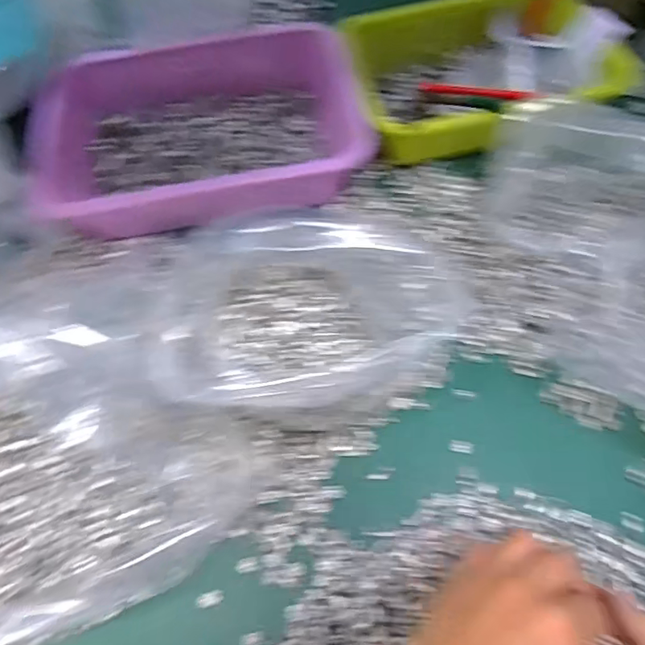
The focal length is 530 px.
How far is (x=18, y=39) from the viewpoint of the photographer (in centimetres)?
52.9

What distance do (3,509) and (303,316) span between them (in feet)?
0.753

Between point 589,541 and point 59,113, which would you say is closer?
point 589,541

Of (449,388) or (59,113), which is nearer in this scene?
(449,388)

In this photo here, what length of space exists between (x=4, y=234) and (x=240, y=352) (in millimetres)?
291

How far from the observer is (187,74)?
0.596 m

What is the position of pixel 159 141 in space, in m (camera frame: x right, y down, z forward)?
(-0.172, -0.190, 0.559)

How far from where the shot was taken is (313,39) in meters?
0.561

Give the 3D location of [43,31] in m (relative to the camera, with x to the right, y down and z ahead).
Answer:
(-0.290, -0.301, 0.550)

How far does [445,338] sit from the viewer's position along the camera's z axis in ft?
1.490

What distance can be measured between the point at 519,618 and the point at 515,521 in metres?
0.157

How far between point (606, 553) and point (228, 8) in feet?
2.254

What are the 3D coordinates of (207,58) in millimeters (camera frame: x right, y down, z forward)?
(-127, -291, 585)

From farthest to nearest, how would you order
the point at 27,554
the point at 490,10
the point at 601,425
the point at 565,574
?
the point at 490,10 > the point at 601,425 > the point at 27,554 > the point at 565,574

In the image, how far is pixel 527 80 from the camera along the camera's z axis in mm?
570

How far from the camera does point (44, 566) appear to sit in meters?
0.344

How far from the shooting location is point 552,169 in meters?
0.458

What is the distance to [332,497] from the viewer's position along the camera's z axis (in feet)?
1.281

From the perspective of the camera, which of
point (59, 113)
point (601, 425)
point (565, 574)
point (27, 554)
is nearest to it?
point (565, 574)

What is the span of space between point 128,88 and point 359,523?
519mm

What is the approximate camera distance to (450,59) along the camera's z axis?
61.4 cm

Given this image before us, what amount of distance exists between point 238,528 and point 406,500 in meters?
0.123

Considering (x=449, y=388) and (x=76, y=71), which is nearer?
(x=449, y=388)
